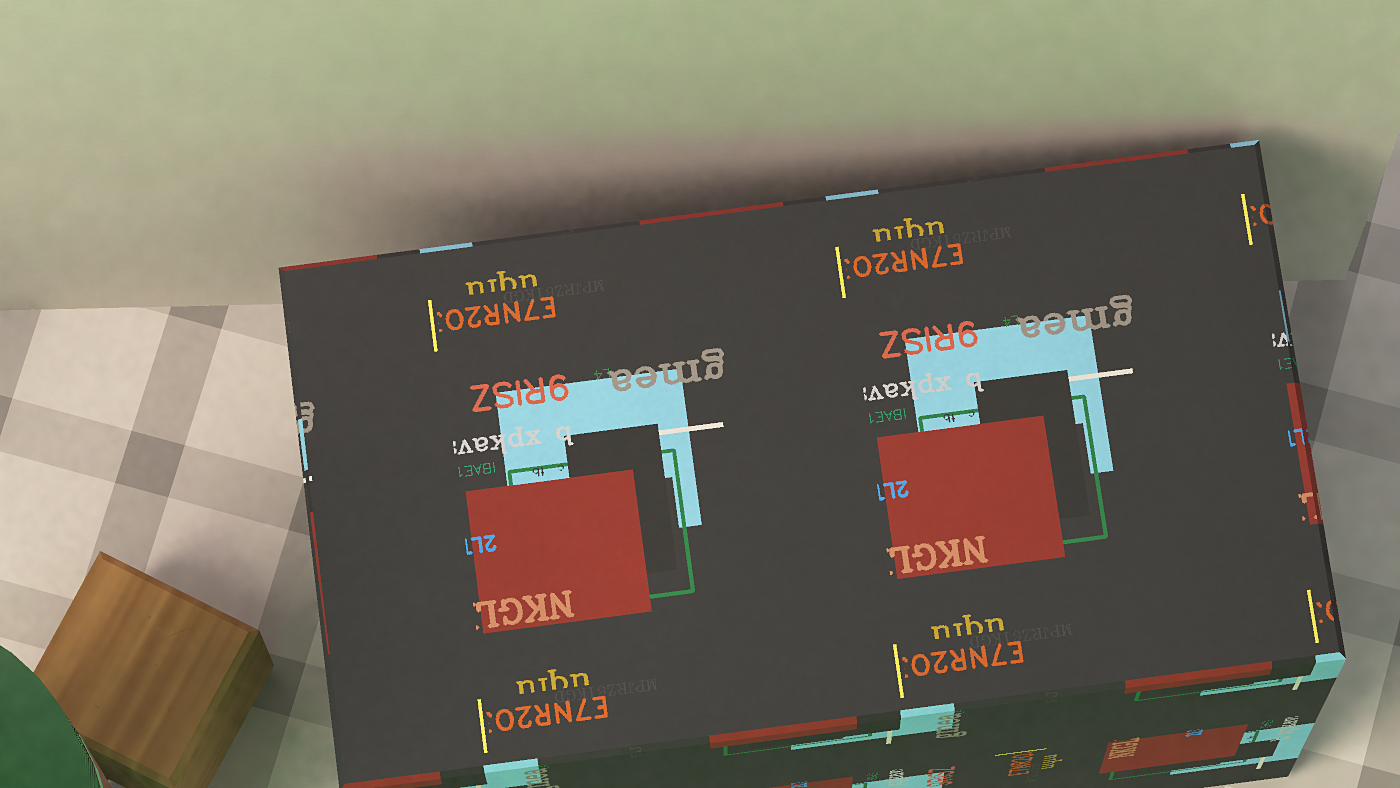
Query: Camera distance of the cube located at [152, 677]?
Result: around 72.8 cm
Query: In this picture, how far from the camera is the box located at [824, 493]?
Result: around 67.8 cm
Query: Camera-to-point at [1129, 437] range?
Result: around 68.0 cm
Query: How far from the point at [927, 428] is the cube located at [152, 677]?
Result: around 11.9 cm
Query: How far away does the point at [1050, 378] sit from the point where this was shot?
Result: around 68.2 cm
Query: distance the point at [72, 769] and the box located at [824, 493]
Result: around 10.5 cm
